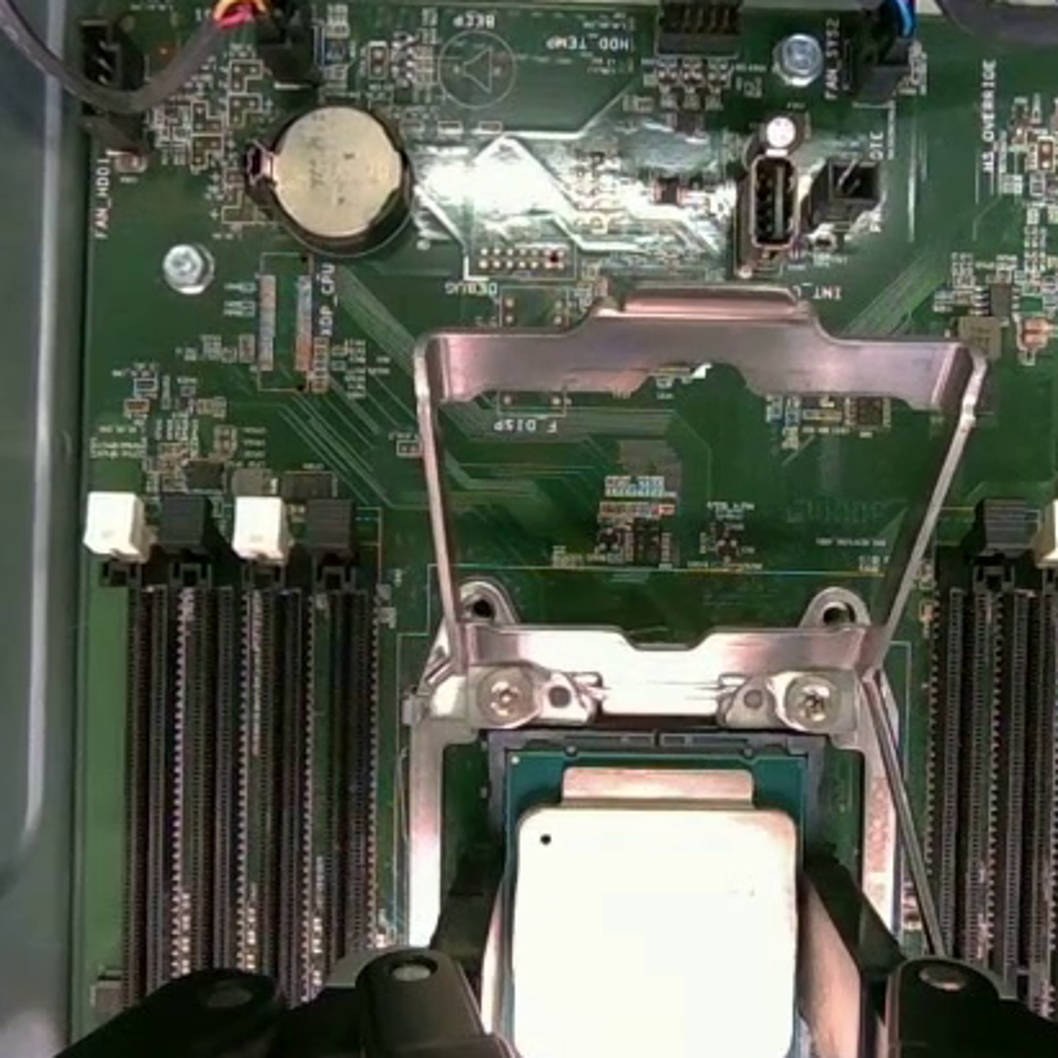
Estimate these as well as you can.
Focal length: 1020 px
> Which horizontal direction in the camera image points from the round coin battery at <341, 176> toward the square metal-framed socket: right or left?
Right.
> After turning this image a quarter turn counterclockwise, is the cpu below or above the round coin battery at <341, 176>?
Above.
> Rotate this image 180 degrees: would the cpu then appear higher than the square metal-framed socket?
Yes.
